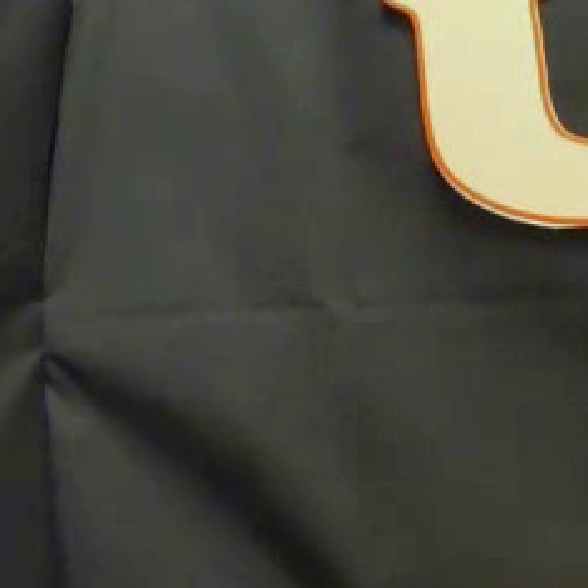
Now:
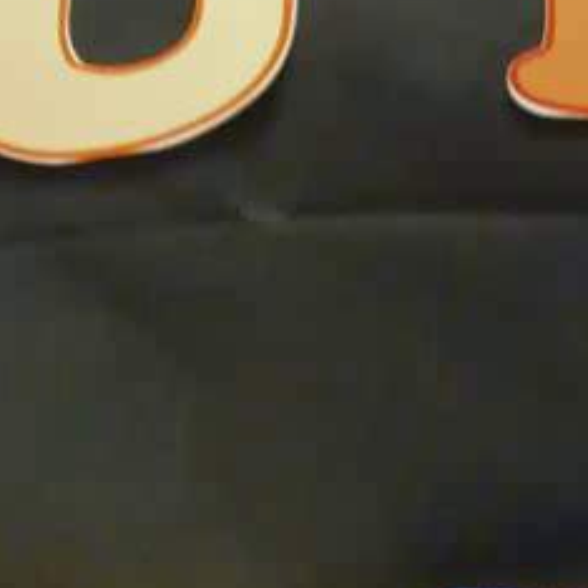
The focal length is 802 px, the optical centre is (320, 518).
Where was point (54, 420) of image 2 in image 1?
[542, 467]
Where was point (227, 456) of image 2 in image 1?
out of view
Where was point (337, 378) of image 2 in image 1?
out of view
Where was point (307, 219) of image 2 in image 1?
out of view
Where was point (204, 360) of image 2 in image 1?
out of view
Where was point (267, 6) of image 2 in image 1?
out of view
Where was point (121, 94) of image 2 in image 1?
out of view
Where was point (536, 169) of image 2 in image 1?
out of view
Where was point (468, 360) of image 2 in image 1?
out of view
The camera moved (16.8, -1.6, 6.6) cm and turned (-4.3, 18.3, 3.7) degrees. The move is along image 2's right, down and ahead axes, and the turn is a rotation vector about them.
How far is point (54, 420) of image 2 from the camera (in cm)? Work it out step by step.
Match in image 1: (542, 467)
Lens distortion: too large to triangulate
Depth by eye ≈ 57.4 cm
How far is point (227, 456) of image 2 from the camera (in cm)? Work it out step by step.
Match in image 1: out of view, so can't triangulate
Depth by eye ≈ 57.5 cm
